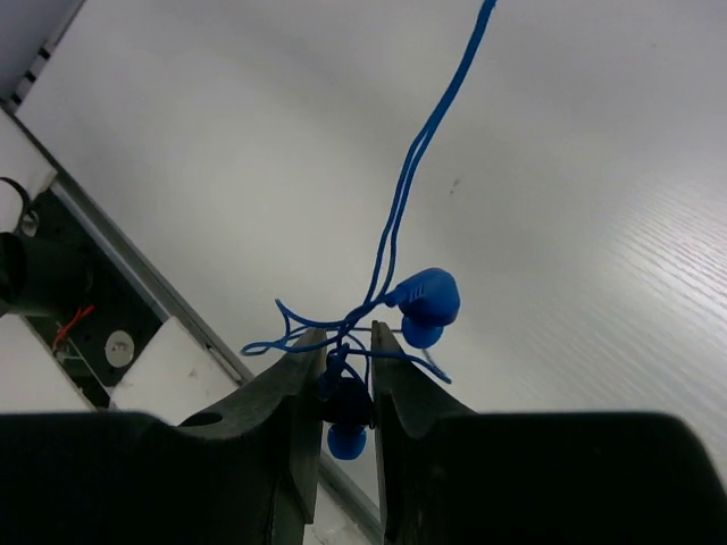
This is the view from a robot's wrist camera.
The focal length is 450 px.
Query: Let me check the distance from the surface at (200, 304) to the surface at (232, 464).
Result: 31.1 centimeters
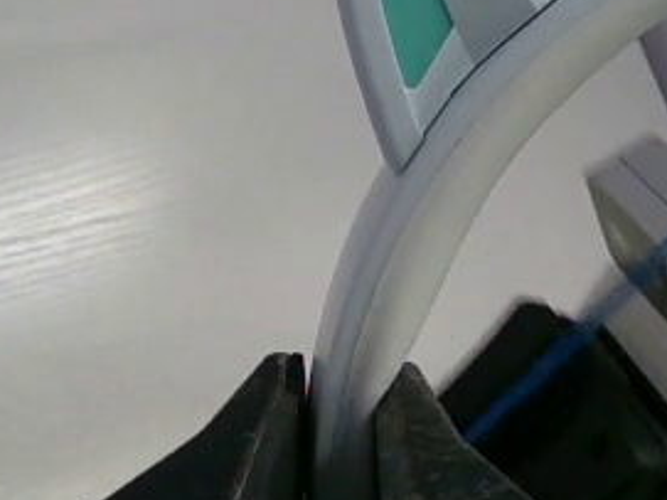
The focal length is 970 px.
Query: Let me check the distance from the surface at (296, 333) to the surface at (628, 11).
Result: 42.2 centimeters
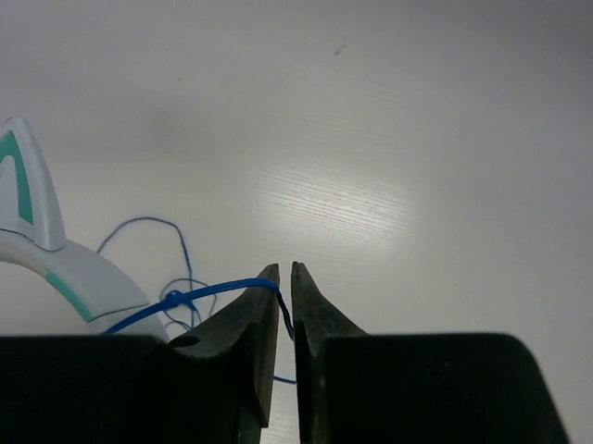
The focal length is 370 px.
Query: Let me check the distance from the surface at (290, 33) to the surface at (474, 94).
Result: 22.6 centimeters
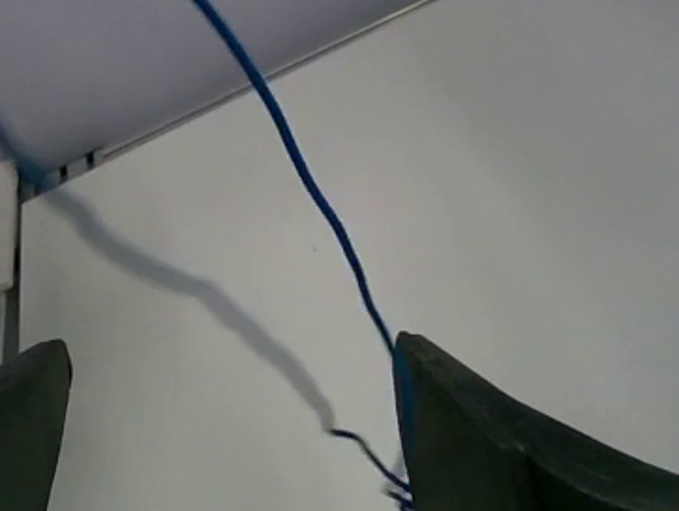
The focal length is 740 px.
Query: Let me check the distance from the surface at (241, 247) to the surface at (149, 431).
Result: 14.6 centimeters
